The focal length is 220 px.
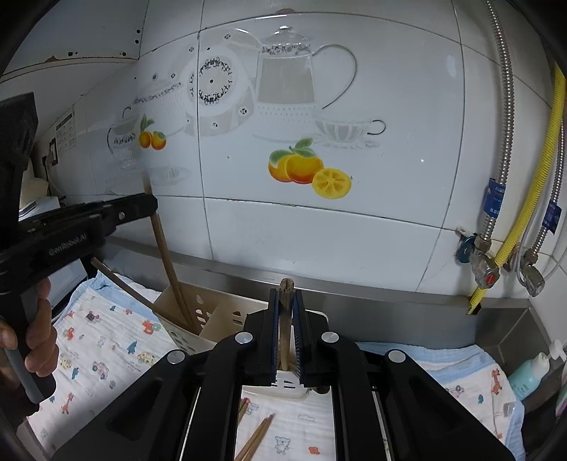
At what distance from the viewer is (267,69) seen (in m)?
0.19

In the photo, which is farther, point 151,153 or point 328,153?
point 151,153

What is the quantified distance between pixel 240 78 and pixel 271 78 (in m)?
0.04

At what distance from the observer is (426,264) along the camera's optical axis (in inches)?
10.23

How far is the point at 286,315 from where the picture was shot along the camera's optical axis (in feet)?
0.38

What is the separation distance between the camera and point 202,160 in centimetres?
26.8

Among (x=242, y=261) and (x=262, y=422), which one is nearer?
(x=262, y=422)

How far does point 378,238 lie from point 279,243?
0.440ft

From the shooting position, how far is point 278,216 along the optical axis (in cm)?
28.3

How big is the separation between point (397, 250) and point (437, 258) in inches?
2.62

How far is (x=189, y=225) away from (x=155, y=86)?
0.23 metres

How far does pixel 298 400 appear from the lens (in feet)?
0.82

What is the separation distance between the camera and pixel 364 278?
0.30 meters

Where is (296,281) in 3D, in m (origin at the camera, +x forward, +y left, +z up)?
(0.314, -0.019, -0.058)

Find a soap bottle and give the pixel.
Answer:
(532,372)

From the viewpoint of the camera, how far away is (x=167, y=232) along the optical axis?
1.155 ft

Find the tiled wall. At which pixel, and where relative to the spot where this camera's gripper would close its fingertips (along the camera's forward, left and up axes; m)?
(319, 231), offset (0.150, -0.046, 0.050)

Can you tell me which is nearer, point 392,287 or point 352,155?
point 352,155

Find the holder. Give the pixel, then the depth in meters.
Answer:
(213,319), 0.248 meters

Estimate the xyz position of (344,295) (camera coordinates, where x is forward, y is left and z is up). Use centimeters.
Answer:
(28.9, -8.5, -7.6)

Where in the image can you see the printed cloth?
(99, 340)
